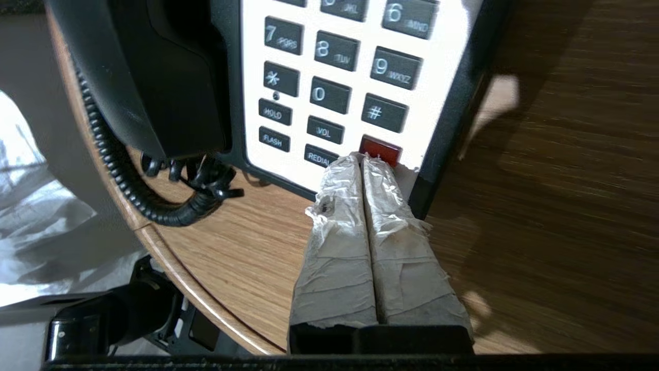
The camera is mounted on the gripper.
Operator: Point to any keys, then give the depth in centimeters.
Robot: [336, 51], 10.1 centimetres
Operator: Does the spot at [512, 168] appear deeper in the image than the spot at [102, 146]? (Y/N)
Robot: N
